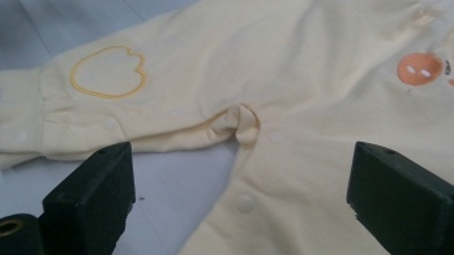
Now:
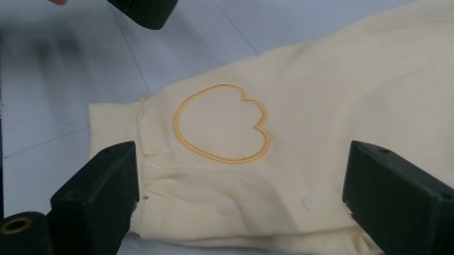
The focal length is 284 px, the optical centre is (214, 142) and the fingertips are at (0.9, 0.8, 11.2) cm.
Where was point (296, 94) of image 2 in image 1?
[170, 44]
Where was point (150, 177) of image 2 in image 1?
[47, 111]
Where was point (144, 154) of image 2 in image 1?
[43, 98]
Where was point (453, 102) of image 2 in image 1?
[288, 35]
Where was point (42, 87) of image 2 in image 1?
out of view
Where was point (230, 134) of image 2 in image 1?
[115, 78]
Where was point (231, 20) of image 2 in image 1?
[126, 1]
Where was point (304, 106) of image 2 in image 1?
[175, 51]
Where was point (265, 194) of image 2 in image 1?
[140, 111]
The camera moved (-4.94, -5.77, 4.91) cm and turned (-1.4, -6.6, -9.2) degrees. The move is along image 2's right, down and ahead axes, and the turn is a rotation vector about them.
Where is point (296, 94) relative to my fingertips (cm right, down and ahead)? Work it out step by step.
In image 1: (170, 44)
Lens distortion: small
Without the rotation = (170, 44) rotated by (1.4, 6.6, 9.2) degrees = (219, 34)
Disparity in x = 219 - 296 = -77 px
Pixels from centre = 219 - 214 = 5 px
Depth = (focal length * move right - pixels from centre * move ahead) / disparity = (284 * (-4.94) - 5 * 4.91) / (-77) = (-1402.96 - 24.55) / (-77) = -1427.51 / (-77) = 18.5 cm
Right of the camera = (x - centre x) * depth / focal length = (296 - 214) * 18.5 / 284 = 5.3 cm
Down from the camera = (y - centre y) * depth / focal length = (94 - 142) * 18.5 / 284 = -3.1 cm
Offset = (right, down, depth) - fingertips = (5.3, -3.1, 18.5) - (0.9, 0.8, 11.2) = (4.4, -3.9, 7.3) cm
Is that point where the fingertips would close? no
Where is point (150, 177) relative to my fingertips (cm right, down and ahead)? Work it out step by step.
In image 1: (47, 111)
Lens distortion: small
Without the rotation = (47, 111) rotated by (1.4, 6.6, 9.2) degrees = (95, 84)
Disparity in y = 84 - 177 = -93 px
Pixels from centre = 84 - 142 = -58 px
Depth = (focal length * move down - pixels from centre * move ahead) / disparity = (284 * (-5.77) - (-58) * 4.91) / (-93) = (-1638.68 - (-284.78)) / (-93) = -1353.9 / (-93) = 14.6 cm
Right of the camera = (x - centre x) * depth / focal length = (150 - 214) * 14.6 / 284 = -3.3 cm
Down from the camera = (y - centre y) * depth / focal length = (177 - 142) * 14.6 / 284 = 1.8 cm
Offset = (right, down, depth) - fingertips = (-3.3, 1.8, 14.6) - (0.9, 0.8, 11.2) = (-4.2, 1.0, 3.4) cm
Is that point where the fingertips would close? no
